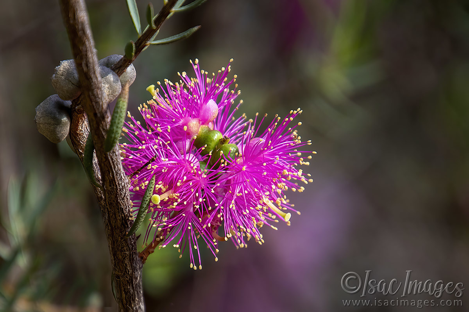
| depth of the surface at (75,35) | 3.5 cm. |
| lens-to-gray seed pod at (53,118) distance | 4.0 cm. |
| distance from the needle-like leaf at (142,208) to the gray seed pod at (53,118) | 1.1 cm. |
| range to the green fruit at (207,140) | 5.4 cm. |
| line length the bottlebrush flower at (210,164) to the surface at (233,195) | 0.4 cm. |
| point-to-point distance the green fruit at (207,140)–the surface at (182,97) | 0.7 cm. |
